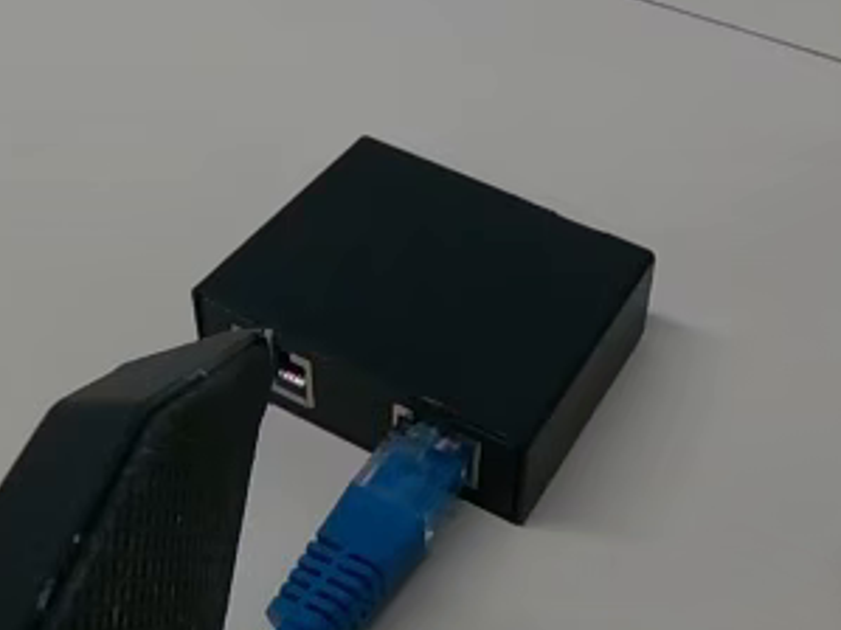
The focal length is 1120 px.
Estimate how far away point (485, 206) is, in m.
0.183
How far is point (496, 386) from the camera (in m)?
0.155
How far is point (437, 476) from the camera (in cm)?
15.2
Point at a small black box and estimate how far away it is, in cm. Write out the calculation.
Position in the image: (417, 291)
Edges: (260, 229), (601, 396)
Apparent span = √((601 - 260)² + (396 - 229)²) = 380 px
Actual span ≈ 5.9 cm
Distance from the camera = focal length · actual span / apparent span = 1120 · 5.9 / 380 = 17.4 cm
